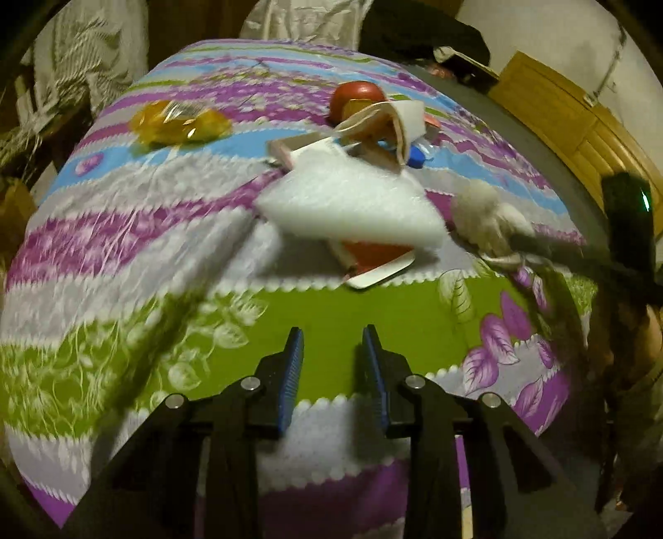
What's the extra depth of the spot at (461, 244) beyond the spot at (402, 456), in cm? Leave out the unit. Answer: 9.9
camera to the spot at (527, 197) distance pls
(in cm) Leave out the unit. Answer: 35.9
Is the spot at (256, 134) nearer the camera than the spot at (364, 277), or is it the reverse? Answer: spot at (364, 277)
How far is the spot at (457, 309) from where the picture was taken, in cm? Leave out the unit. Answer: 15.5
